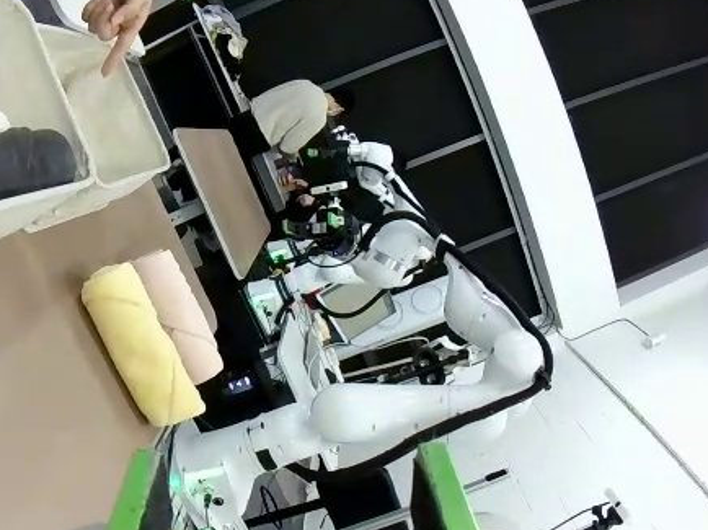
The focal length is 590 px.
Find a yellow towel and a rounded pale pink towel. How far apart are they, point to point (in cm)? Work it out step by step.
Yellow towel: at (119, 309), depth ≈ 70.0 cm
Rounded pale pink towel: at (181, 318), depth ≈ 87.6 cm
Difference across the image ≈ 4.9 cm
Depth difference = 87.6 - 70.0 = 17.6 cm
Total distance = √(difference across the image² + depth difference²) = √(4.9² + 17.6²) = 18.3 cm
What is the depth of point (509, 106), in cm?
378.5
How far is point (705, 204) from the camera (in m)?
3.975
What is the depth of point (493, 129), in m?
3.943
